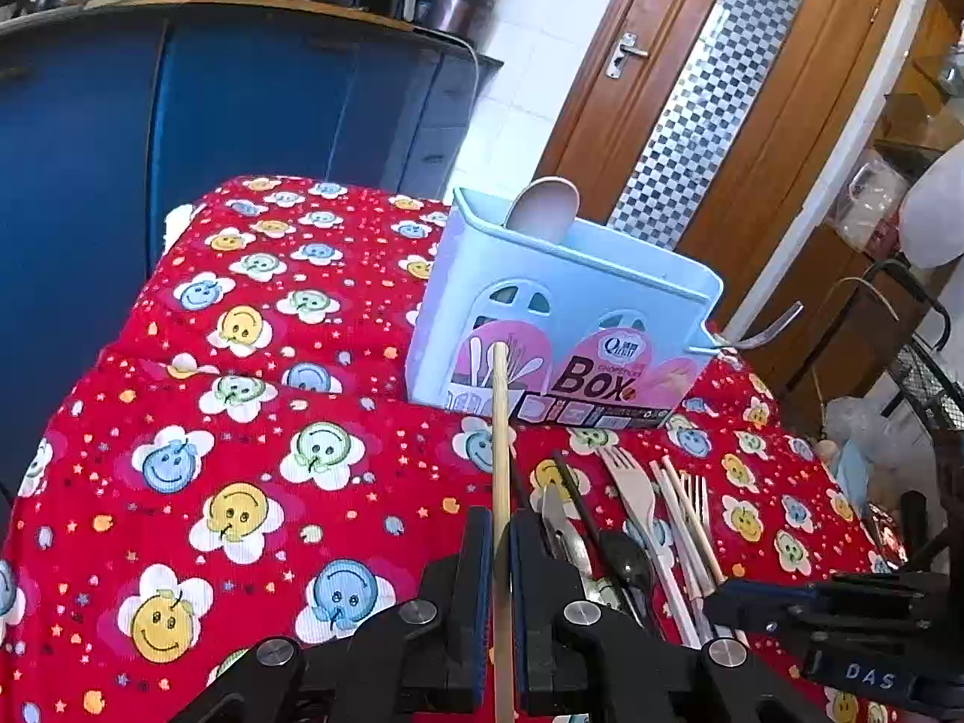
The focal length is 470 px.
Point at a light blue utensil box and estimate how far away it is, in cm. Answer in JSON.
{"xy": [567, 306], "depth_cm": 22.6}
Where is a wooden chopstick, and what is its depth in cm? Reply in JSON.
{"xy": [499, 413], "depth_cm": 14.6}
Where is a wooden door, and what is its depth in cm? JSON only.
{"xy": [725, 74], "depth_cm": 109.8}
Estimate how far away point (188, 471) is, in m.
0.166
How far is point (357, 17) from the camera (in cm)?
59.4
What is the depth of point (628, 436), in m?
0.297
